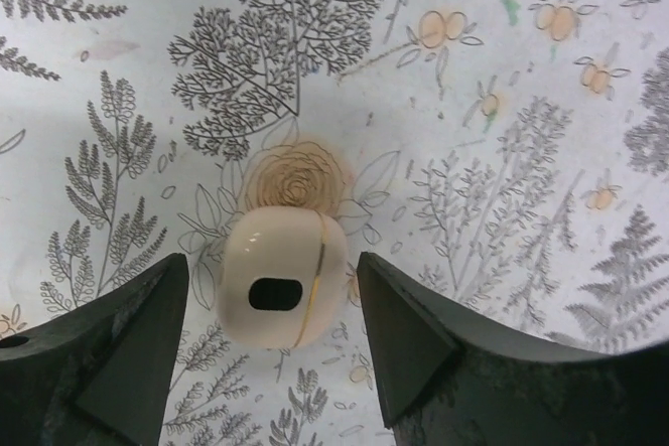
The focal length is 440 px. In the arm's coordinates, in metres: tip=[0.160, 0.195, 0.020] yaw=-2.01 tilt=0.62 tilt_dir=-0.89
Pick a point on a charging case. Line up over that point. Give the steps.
Charging case: at (283, 285)
Spot straight below the gripper: (271, 262)
Offset right in the image ≈ 0.003 m
Offset up in the image ≈ -0.006 m
Image right, in the arm's axes = (cos(yaw), sin(yaw)) = (cos(-2.01), sin(-2.01)) = (-0.425, -0.905)
Image up, in the arm's axes = (-sin(yaw), cos(yaw)) = (0.905, -0.425)
Move = offset right × image right + offset up × image up = 0.003 × (-0.425, -0.905) + (-0.006) × (0.905, -0.425) = (-0.007, 0.000) m
Target = tip + move = (0.160, 0.195) + (-0.007, 0.000) = (0.153, 0.195) m
Distance to move = √((-0.007)² + 0.000²) = 0.007 m
Lined up to begin with (within 0.02 m)? 0.007 < 0.02, so yes
